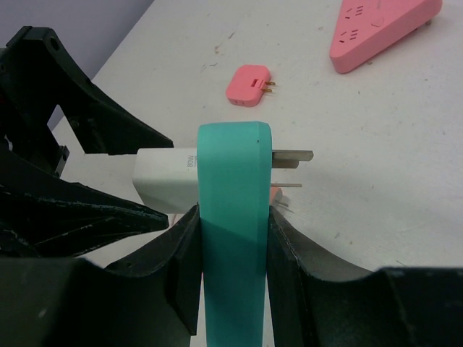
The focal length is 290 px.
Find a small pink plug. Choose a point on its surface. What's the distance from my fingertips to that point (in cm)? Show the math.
Where the fingertips would meet: at (234, 212), depth ≈ 14.9 cm
Small pink plug: at (249, 86), depth ≈ 41.8 cm
Ahead = object depth - fingertip depth = 41.8 - 14.9 = 26.9 cm
Right of the fingertips ≈ 2.0 cm
Down from the fingertips ≈ -15.3 cm
Distance = √(ahead² + right² + down²) = √(26.9² + 2.0² + (-15.3)²) = 31.0 cm
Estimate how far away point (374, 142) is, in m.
0.33
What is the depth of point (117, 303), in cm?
4.6
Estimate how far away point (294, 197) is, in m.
0.34
